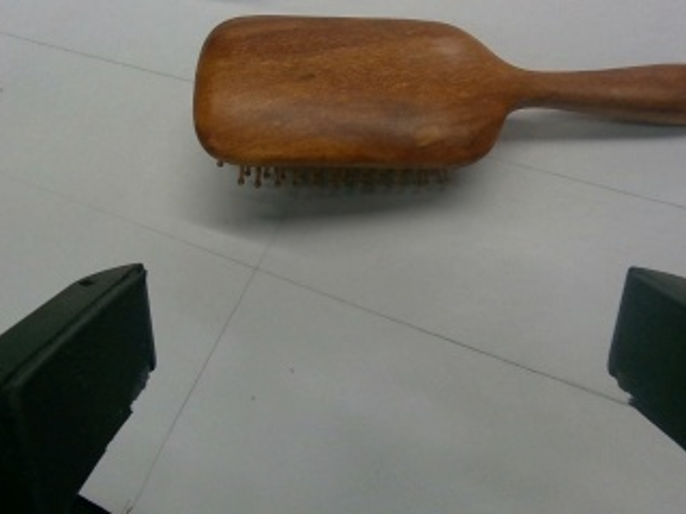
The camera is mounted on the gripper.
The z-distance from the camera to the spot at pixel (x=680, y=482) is 16.2 centimetres.
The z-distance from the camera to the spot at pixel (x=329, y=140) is 18.3 centimetres.
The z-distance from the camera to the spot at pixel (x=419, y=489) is 16.8 centimetres.
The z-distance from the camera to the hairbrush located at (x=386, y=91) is 18.9 centimetres.
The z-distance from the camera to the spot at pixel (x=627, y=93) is 20.9 centimetres.
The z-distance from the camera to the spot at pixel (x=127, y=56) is 28.1 centimetres.
